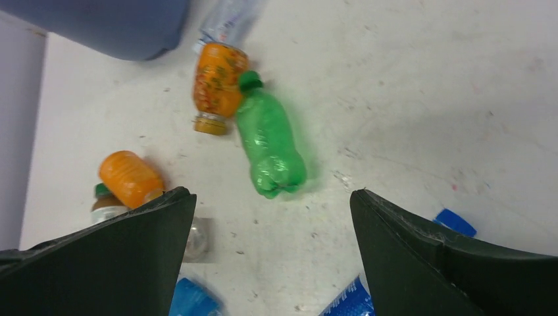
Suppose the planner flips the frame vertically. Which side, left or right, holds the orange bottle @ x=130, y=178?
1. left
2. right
1. left
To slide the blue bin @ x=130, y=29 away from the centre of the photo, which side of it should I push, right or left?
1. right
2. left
1. right
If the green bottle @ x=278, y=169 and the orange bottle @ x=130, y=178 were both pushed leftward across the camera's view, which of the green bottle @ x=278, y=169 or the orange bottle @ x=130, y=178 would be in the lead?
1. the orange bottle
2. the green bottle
1. the orange bottle
